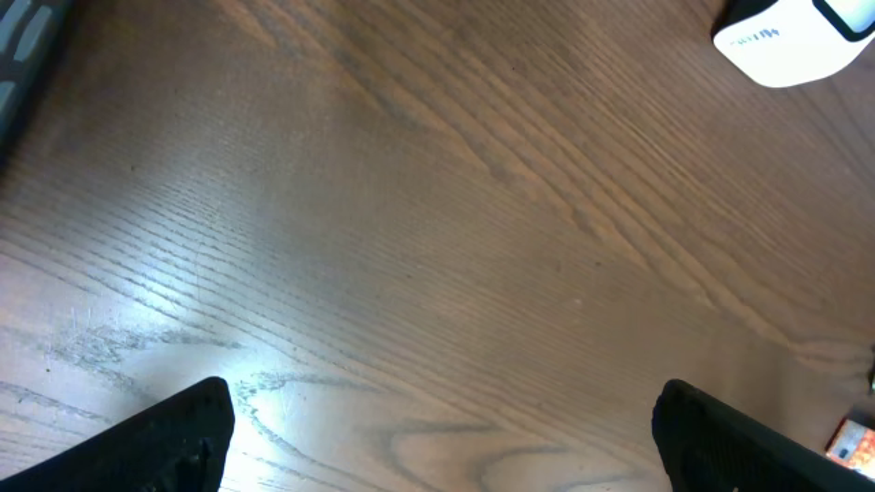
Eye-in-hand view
lateral correction for the white barcode scanner at pixel (790,40): right
fingertips to the white barcode scanner at pixel (790,40) along approach axis: 0.283 m
tool-frame up/down offset to the white barcode scanner at pixel (790,40): up by 0.067 m
